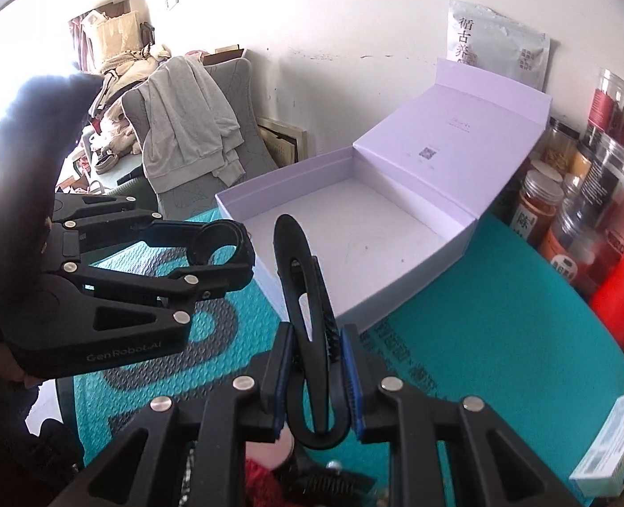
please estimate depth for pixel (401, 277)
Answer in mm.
Roughly 228 mm.
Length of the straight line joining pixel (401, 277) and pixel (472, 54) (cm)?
Roughly 44.4 cm.
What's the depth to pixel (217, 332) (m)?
Roughly 0.259 m.
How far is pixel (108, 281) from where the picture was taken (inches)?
Roughly 3.7 in.
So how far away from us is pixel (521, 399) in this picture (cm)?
Roughly 17.9 cm.
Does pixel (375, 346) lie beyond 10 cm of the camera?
Yes.
